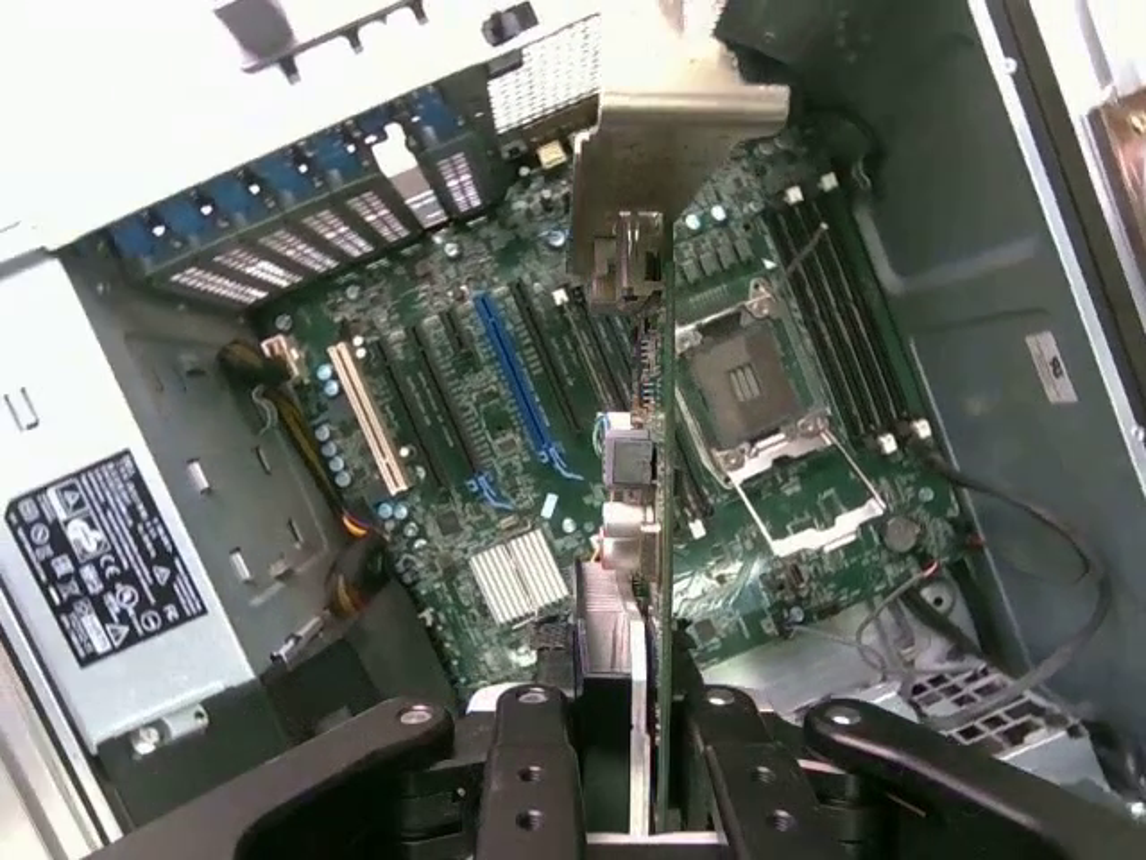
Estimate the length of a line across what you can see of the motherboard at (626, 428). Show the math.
True size: about 29.1 cm
Opposite edges: (517, 183), (728, 656)
Size in the image = sqrt((728 - 517)^2 + (656 - 183)^2) = 518 px
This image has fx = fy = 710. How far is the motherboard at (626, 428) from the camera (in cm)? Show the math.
Distance = focal length * true size / size in the image = 710 * 29.1 / 518 = 39.9 cm
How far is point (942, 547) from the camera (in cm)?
40.5
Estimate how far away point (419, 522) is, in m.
0.394
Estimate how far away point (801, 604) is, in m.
0.403
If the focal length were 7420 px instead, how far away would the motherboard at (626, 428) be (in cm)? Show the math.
Distance = focal length * true size / size in the image = 7420 * 29.1 / 518 = 416.8 cm
